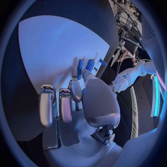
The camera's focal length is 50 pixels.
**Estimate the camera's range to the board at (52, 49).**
About 6.4 cm from the camera.

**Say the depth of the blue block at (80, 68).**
Estimated at 12.7 cm.

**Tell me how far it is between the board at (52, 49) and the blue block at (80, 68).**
Looks like 8.0 cm.

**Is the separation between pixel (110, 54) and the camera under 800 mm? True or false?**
True.

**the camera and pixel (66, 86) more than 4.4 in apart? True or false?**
True.

